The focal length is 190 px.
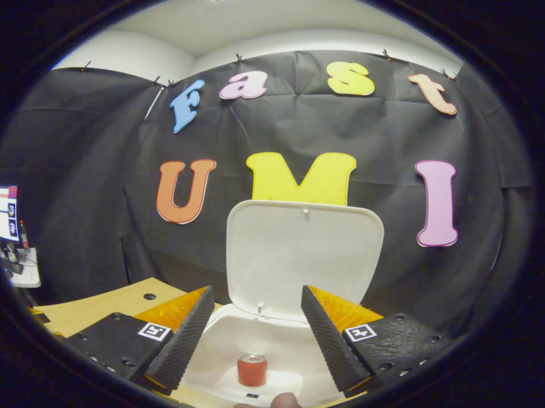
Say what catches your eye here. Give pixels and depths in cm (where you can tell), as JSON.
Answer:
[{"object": "red pop can", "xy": [252, 369]}, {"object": "lid", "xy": [304, 250], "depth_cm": 20.2}]

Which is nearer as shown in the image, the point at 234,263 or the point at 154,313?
the point at 154,313

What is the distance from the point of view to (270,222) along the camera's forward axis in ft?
0.68

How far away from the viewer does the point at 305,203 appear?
198mm

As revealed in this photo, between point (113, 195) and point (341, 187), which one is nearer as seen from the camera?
point (341, 187)

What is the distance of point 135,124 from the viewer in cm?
78.1

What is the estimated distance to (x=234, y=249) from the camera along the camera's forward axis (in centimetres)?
22.2

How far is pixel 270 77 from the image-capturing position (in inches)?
24.30

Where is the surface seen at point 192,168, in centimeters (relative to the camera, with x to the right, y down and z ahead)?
(-32.9, -17.2, 68.2)

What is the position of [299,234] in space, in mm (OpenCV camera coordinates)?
(31, 40, 202)

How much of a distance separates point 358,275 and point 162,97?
140.8cm

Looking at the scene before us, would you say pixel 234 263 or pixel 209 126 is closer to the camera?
pixel 234 263

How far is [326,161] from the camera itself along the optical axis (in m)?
0.52

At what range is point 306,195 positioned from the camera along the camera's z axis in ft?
1.77

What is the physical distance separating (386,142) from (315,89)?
35.0 cm

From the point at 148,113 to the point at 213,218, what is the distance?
98.1 centimetres

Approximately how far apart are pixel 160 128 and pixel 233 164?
0.60 metres

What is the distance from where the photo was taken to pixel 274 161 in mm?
576
